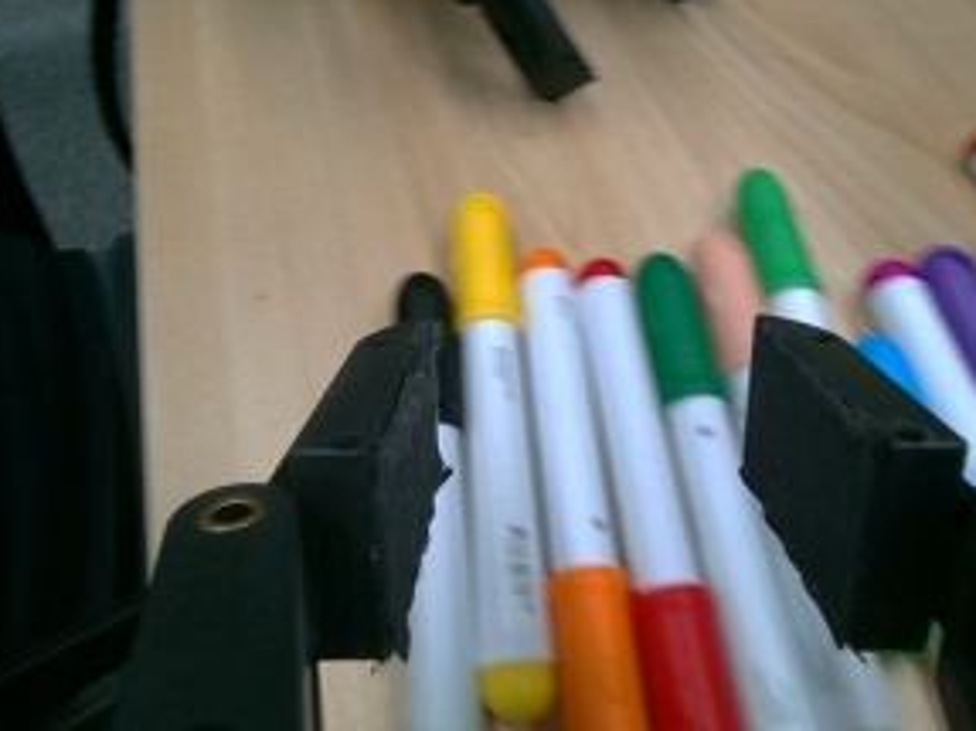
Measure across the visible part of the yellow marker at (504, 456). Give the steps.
True size ~ 1.5 cm
Edges: (465, 459), (530, 455)
Size in the image = sqrt((530 - 465)**2 + (459 - 455)**2) = 65 px
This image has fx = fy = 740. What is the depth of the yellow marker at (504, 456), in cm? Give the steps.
Distance = focal length * true size / size in the image = 740 * 1.5 / 65 = 17.1 cm
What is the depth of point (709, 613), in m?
0.153
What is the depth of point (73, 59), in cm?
126.7
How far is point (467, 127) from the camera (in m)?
0.250
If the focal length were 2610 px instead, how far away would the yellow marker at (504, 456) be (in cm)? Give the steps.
Distance = focal length * true size / size in the image = 2610 * 1.5 / 65 = 60.2 cm
